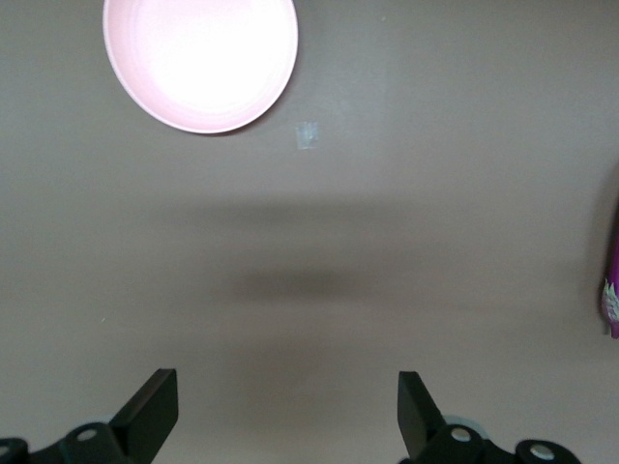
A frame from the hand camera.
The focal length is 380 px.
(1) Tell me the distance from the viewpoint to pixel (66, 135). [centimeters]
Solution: About 42.6 cm
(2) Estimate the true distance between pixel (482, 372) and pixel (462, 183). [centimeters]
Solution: About 26.3 cm
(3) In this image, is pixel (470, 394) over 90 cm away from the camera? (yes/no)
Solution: No
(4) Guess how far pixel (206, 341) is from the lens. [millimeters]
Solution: About 488 mm
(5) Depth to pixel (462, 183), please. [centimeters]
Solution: About 45.2 cm
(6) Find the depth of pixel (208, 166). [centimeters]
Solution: About 43.9 cm
